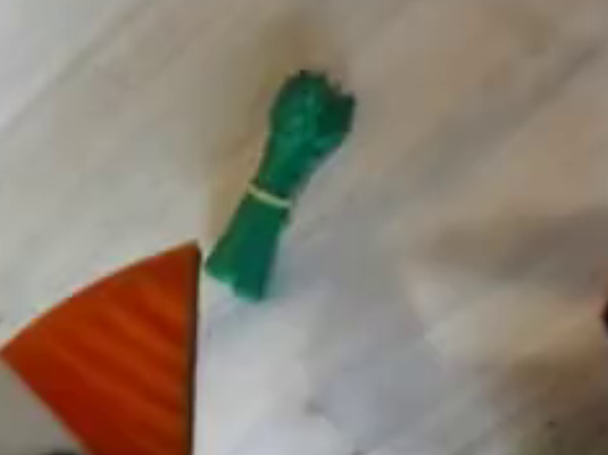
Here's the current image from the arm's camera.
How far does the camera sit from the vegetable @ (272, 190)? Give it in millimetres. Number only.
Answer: 396
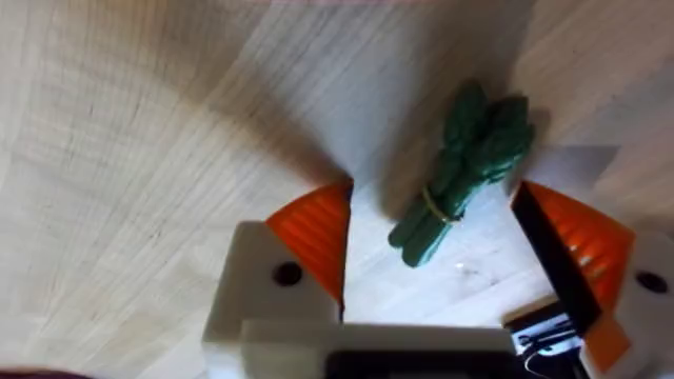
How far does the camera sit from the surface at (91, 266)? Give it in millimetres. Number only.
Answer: 215
